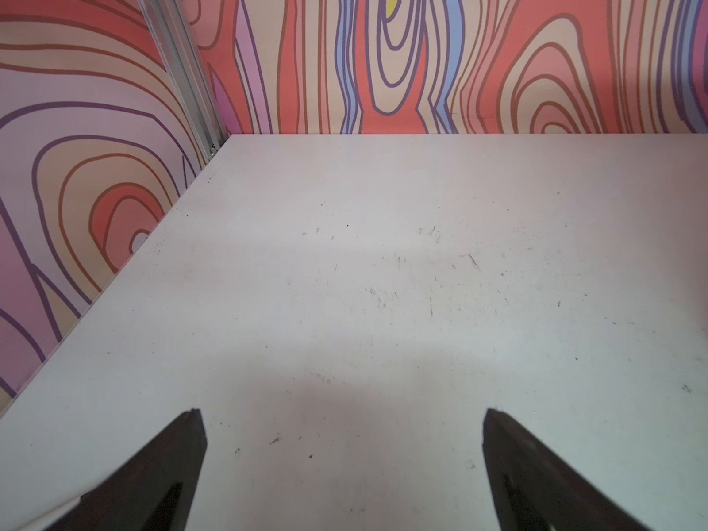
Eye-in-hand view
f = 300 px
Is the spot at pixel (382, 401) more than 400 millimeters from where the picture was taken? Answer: Nope.
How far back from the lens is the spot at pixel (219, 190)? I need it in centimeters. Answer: I'd say 33.3 centimeters.
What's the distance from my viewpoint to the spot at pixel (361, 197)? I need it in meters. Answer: Its depth is about 0.312 meters.
